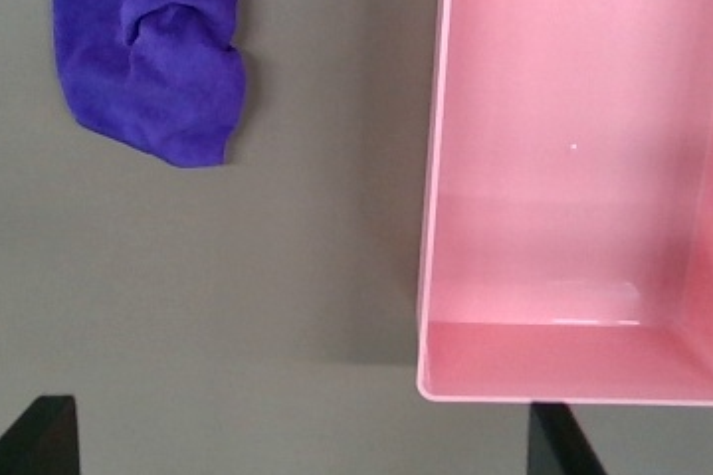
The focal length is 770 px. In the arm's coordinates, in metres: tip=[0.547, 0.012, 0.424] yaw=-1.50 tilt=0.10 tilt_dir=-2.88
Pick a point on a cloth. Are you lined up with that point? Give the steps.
Cloth: pixel (151, 76)
Where the gripper would land: (330, 96)
Error right in the picture ~ -0.126 m
Error up in the picture ~ 0.023 m
Picture right, in the arm's axes = (cos(yaw), sin(yaw)) = (cos(-1.50), sin(-1.50)) = (0.071, -0.997)
Picture up, in the arm's axes = (-sin(yaw), cos(yaw)) = (0.997, 0.071)
Move = error right * picture right + error up * picture up = -0.126 * (0.071, -0.997) + 0.023 * (0.997, 0.071) = (0.014, 0.127) m
Goal = tip + move = (0.547, 0.012) + (0.014, 0.127) = (0.561, 0.139) m
Distance to move = sqrt(0.014**2 + 0.127**2) = 0.128 m
Lined up (within 0.02 m)? 0.128 >= 0.02, so no
